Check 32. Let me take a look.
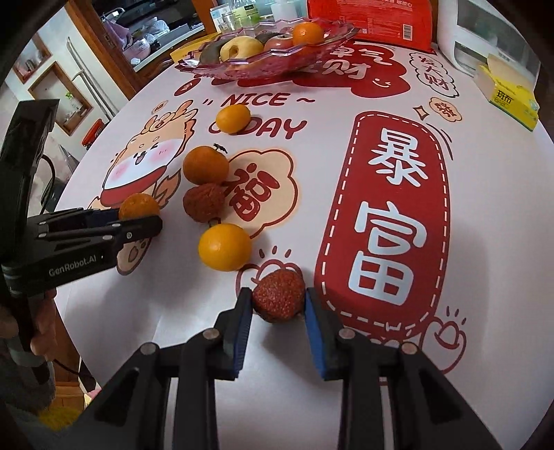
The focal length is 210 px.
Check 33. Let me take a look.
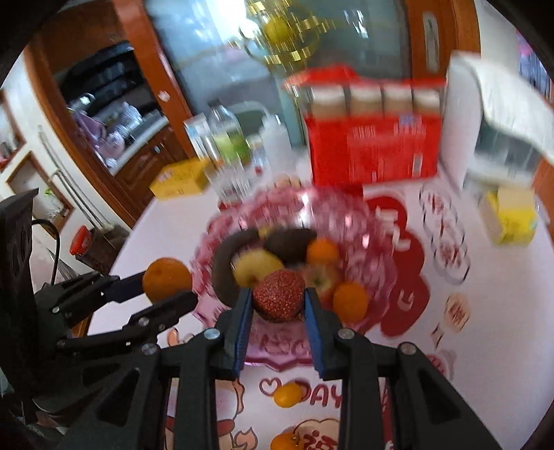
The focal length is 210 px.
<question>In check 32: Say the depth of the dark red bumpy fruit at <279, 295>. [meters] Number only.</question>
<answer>0.107</answer>
